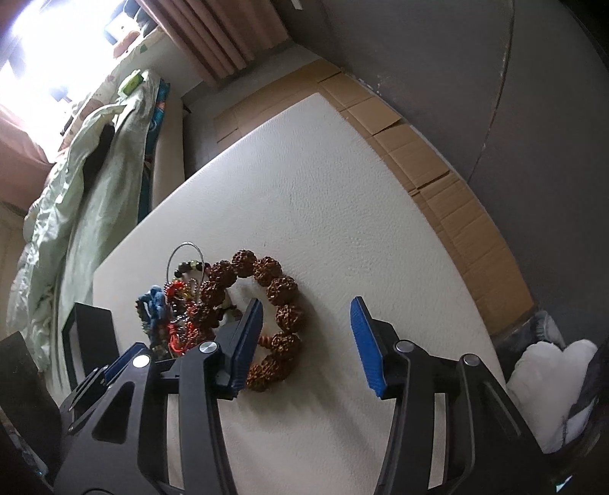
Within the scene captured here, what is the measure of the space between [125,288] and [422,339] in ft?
1.025

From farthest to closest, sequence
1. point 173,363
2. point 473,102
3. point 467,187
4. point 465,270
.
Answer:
point 467,187 → point 465,270 → point 473,102 → point 173,363

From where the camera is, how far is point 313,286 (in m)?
0.148

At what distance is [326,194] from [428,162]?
0.595 meters

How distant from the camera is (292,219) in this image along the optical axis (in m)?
0.168

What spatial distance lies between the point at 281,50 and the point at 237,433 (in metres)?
1.752

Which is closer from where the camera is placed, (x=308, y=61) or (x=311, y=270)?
(x=311, y=270)

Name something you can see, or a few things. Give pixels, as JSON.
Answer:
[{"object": "brown bead bracelet", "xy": [281, 304]}]

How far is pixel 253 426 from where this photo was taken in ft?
0.422

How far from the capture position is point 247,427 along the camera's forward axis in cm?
12.9

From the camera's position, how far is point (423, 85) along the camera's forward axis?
0.458 meters

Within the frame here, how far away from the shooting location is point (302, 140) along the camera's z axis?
0.188 meters

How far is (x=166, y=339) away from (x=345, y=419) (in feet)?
0.513

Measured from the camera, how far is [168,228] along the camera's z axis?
0.222 meters

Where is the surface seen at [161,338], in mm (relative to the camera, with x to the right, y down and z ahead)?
(-126, 83, 164)

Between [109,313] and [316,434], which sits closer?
[316,434]

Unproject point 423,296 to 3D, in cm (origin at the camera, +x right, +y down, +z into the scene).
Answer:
(6.8, 3.0, 11.9)

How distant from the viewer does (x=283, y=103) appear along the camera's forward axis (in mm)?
913
